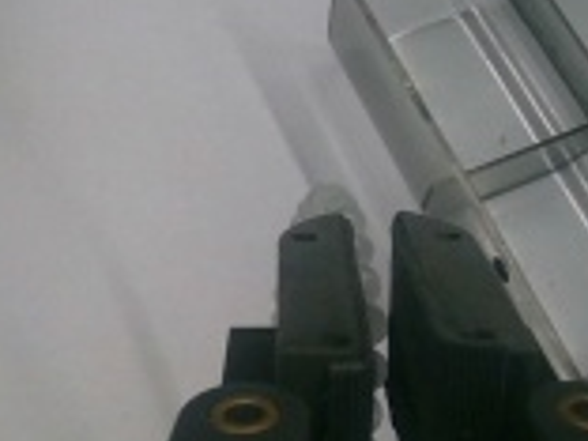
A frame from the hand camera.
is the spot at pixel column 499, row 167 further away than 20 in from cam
no
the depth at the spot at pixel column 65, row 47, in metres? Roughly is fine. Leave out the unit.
0.25
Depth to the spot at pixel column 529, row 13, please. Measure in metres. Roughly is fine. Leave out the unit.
0.25
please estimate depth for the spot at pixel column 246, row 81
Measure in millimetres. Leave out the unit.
250
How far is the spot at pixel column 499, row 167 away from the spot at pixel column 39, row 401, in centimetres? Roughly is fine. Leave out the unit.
14
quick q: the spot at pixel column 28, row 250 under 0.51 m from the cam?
yes
